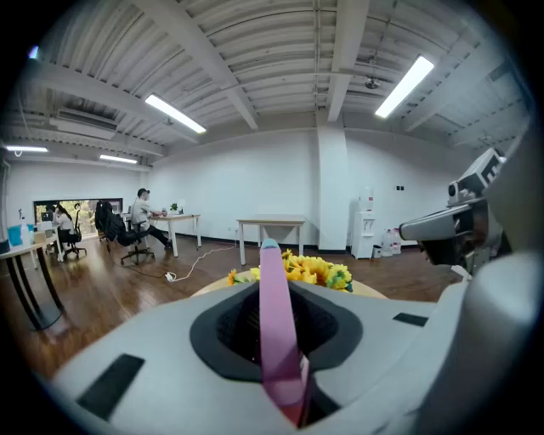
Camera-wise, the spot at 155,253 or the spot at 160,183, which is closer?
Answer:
the spot at 155,253
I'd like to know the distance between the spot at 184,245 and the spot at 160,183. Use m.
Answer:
2.54m
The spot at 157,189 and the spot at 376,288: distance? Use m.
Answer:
6.00m
